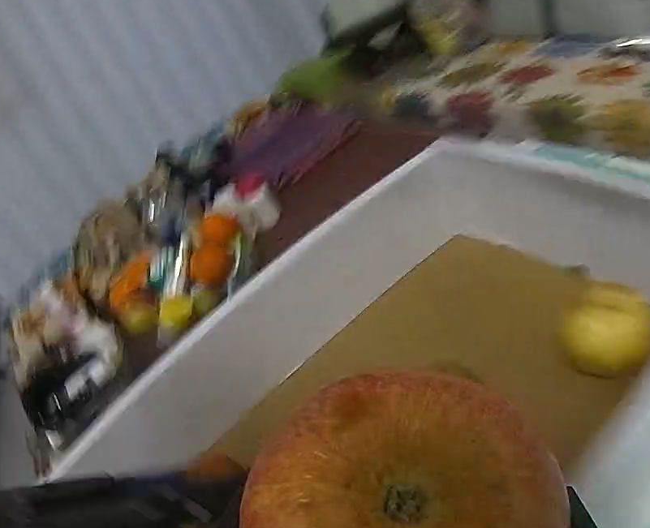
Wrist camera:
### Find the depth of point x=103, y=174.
About 261 cm from the camera.

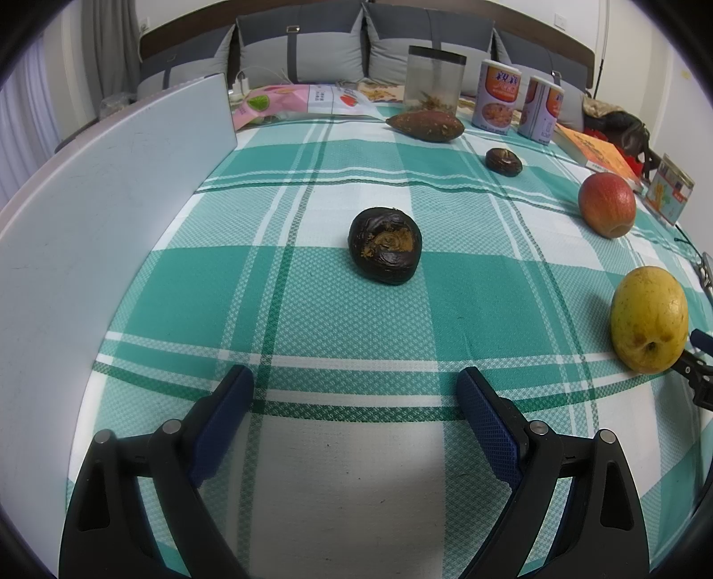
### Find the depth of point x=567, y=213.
About 20 cm from the camera.

